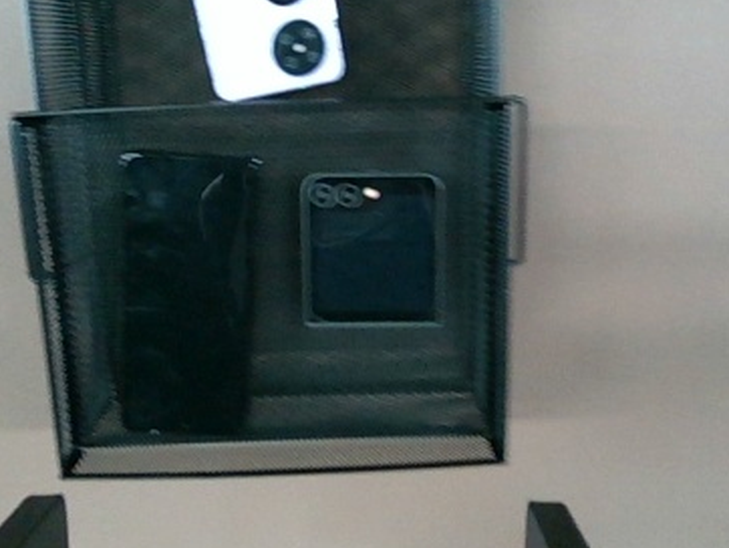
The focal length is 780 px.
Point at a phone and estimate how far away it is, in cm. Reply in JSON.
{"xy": [371, 224], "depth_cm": 40.4}
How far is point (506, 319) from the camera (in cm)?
42.3
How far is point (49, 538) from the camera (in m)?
0.141
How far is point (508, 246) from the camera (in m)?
0.419
